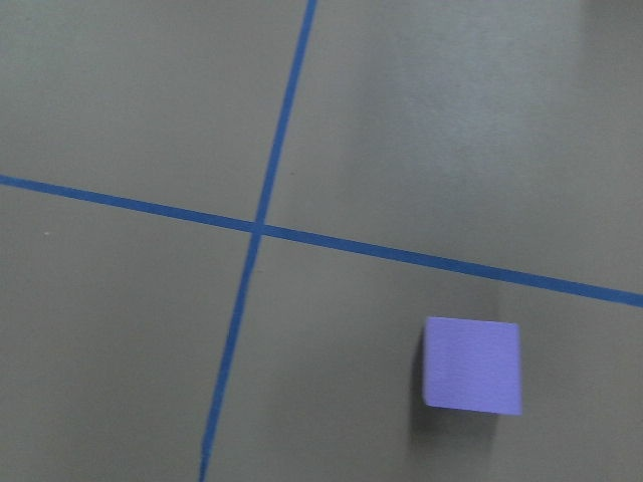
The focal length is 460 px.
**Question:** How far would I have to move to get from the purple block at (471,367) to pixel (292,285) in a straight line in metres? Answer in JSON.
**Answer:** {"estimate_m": 0.170}

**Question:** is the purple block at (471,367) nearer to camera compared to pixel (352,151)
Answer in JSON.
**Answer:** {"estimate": true}

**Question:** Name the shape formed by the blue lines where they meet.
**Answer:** A cross

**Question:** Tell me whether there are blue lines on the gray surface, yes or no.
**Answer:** Yes, there are.

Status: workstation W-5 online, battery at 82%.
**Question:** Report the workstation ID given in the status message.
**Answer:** W-5

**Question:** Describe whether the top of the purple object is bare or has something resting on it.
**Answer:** The top of the purple object is bare.

